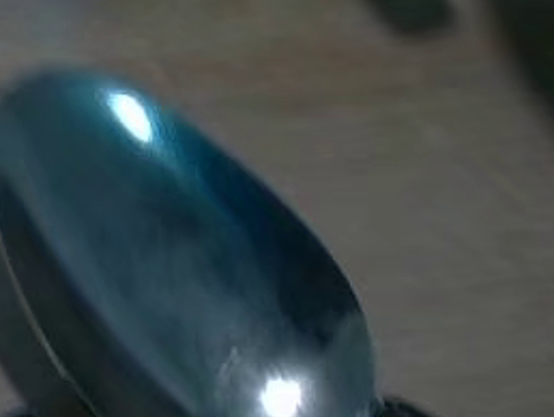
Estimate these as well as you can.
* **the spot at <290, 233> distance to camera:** 4 in
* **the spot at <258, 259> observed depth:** 4 in
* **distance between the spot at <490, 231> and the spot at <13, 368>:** 3 in
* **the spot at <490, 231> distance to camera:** 5 in
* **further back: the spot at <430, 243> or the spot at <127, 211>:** The spot at <430, 243>
